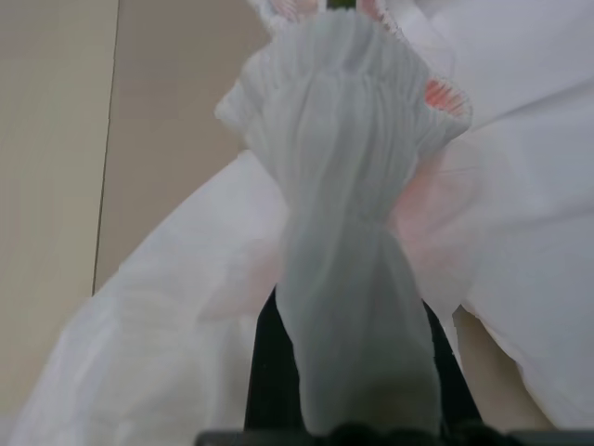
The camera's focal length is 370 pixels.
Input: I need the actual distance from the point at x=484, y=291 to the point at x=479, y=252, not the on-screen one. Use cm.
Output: 1.6 centimeters
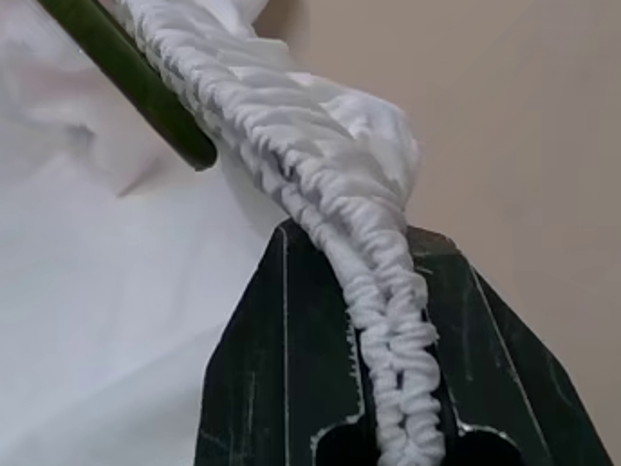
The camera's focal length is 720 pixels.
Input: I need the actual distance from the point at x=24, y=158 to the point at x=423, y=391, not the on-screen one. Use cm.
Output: 25.5 centimeters
